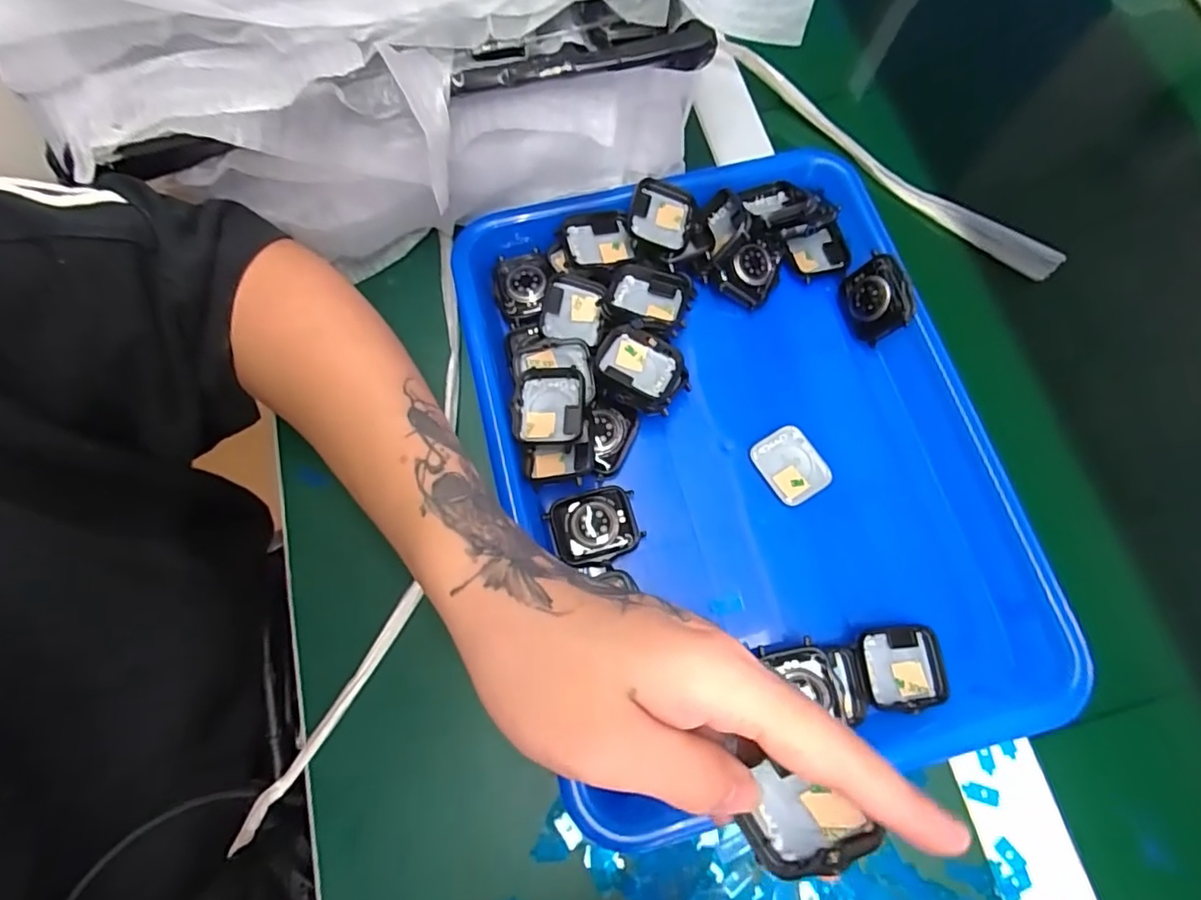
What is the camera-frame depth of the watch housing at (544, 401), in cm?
30.8
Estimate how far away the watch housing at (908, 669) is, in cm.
28.0
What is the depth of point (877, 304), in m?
0.321
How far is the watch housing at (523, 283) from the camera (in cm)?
34.1
